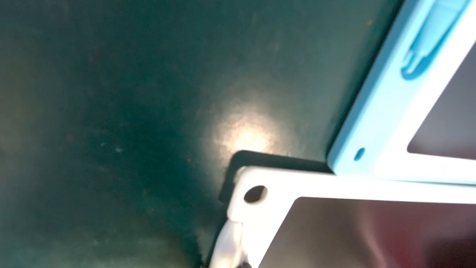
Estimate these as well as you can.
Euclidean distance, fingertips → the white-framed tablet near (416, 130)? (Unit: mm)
Roughly 81 mm.
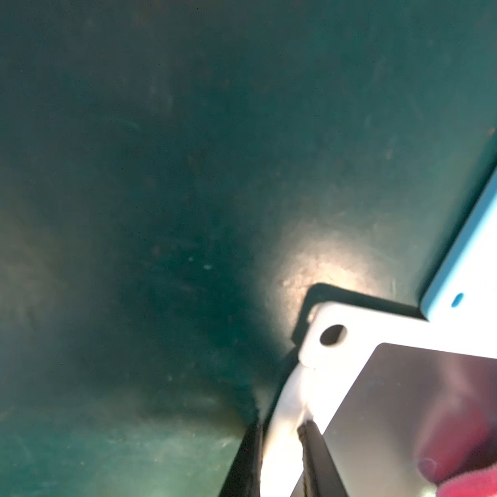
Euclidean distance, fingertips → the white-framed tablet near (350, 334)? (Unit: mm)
Roughly 37 mm.
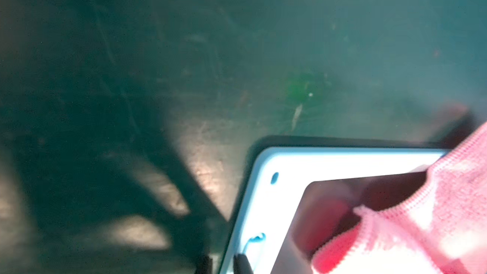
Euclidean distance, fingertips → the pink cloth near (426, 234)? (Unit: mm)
Roughly 125 mm.
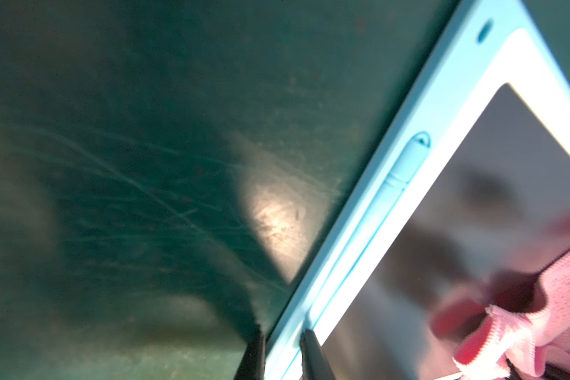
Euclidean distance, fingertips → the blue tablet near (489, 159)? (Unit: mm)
Roughly 88 mm.
